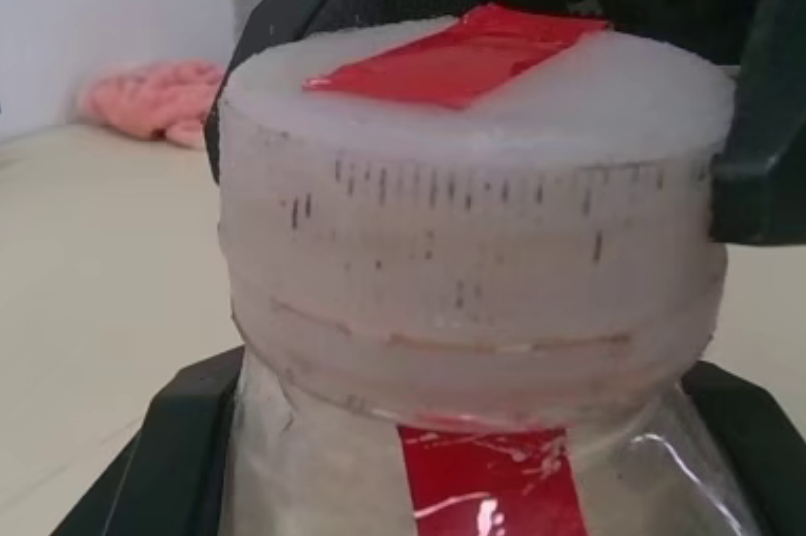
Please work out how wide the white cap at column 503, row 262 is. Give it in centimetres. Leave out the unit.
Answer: 2.3
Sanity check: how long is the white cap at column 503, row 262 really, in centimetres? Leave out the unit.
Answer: 3.6
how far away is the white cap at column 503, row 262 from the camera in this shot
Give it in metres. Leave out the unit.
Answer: 0.056
